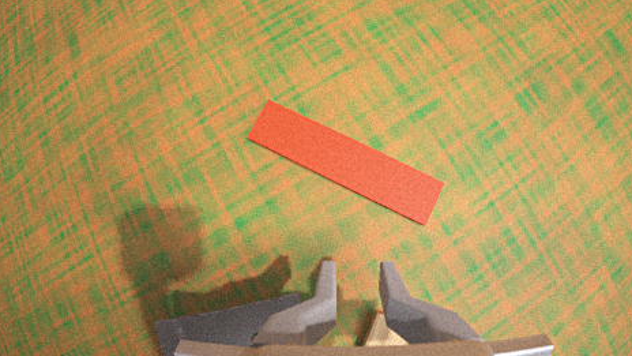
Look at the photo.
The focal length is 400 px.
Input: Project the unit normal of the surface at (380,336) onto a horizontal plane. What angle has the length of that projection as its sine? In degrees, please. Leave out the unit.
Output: 0
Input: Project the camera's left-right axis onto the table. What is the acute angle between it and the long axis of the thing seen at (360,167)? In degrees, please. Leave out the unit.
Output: 27
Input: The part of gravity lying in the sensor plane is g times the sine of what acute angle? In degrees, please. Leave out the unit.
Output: 11
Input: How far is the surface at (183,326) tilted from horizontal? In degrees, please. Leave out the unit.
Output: 1
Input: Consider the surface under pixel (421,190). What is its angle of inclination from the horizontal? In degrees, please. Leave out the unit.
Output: 0
